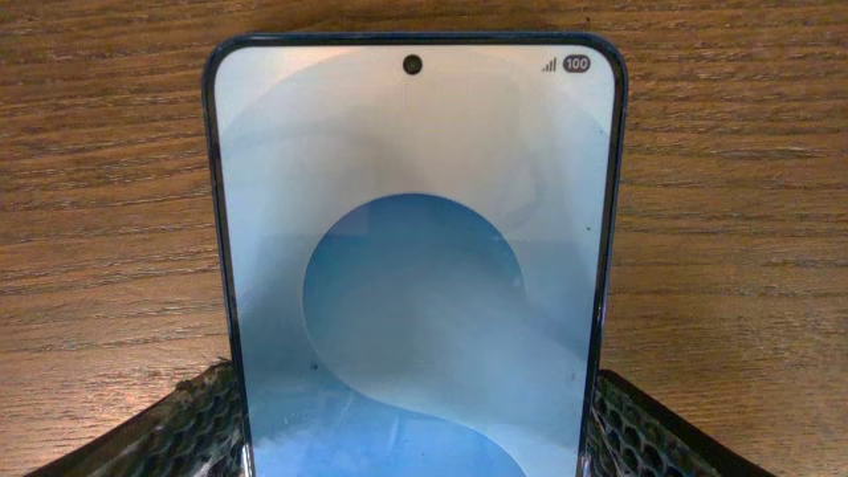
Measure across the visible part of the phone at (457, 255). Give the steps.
Real size ≈ 7.1 cm
Opposite edges: (221, 255), (608, 255)
Size in pixels = 608 − 221 = 387 px
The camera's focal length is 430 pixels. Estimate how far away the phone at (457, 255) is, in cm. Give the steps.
Distance = focal length × real size ÷ size in pixels = 430 × 7.1 ÷ 387 = 7.9 cm
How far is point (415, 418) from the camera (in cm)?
8.8
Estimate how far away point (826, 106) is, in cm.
8.8
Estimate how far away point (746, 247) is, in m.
0.094
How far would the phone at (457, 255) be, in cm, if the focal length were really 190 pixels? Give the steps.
Distance = focal length × real size ÷ size in pixels = 190 × 7.1 ÷ 387 = 3.5 cm
